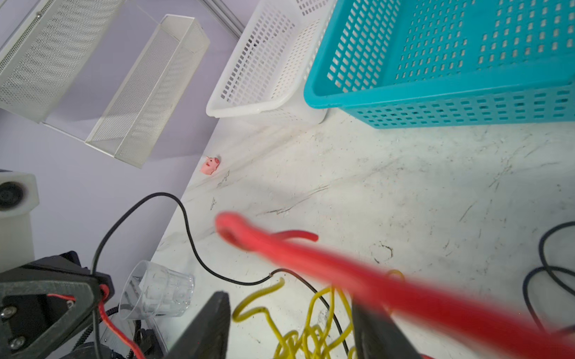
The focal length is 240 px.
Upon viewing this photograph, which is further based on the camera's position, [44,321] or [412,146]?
[412,146]

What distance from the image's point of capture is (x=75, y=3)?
14.93 inches

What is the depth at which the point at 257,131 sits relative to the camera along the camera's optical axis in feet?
1.675

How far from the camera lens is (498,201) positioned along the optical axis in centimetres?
19.9

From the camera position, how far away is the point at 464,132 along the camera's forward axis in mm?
236

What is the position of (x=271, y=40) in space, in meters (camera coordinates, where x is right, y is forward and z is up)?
(-0.038, 0.525, 0.298)

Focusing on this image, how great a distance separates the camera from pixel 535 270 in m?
0.172

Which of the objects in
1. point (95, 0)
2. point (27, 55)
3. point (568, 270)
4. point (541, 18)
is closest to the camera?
point (568, 270)

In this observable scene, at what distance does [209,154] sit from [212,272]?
0.307m

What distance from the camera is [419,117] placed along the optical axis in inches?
9.33

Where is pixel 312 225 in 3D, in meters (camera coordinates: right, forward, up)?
(0.034, 0.318, -0.056)

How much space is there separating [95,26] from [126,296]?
0.450m

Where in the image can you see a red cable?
[412,298]

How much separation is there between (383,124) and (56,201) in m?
0.662

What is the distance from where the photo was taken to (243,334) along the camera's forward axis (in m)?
0.324

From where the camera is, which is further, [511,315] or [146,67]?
[146,67]

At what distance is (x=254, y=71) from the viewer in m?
0.509

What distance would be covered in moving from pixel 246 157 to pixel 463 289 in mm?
400
